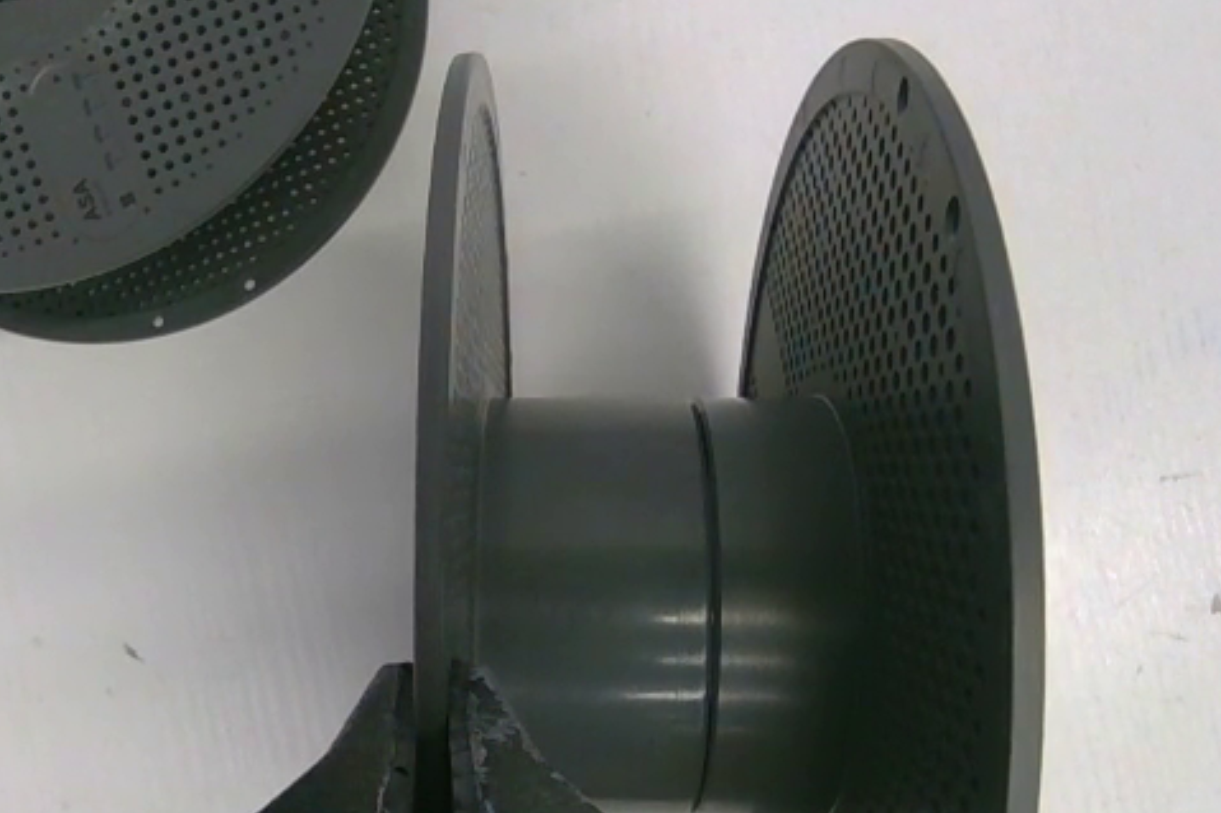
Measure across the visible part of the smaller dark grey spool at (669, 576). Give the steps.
Physical span ≈ 6.9 cm
Edge pixels: (661, 812), (675, 407)
Span in the image = sqrt((675 - 661)^2 + (812 - 407)^2) = 405 px
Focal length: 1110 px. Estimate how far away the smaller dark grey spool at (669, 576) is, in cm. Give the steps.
Distance from the camera = focal length * physical span / span in the image = 1110 * 6.9 / 405 = 18.9 cm
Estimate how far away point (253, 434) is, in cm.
32.8
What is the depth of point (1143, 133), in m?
0.30
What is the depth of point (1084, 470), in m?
0.30
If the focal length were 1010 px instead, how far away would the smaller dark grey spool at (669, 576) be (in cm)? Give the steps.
Distance from the camera = focal length * physical span / span in the image = 1010 * 6.9 / 405 = 17.2 cm
